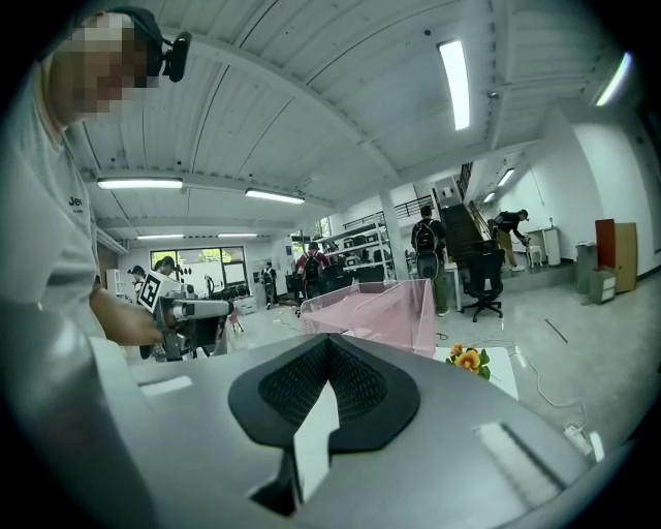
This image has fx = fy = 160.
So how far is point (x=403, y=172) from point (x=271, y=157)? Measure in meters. 2.731
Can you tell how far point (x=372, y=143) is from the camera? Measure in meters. 2.081
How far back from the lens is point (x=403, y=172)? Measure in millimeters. 3035
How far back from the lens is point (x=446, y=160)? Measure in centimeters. 240.8
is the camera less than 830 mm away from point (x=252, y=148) no
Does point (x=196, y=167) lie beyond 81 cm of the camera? yes
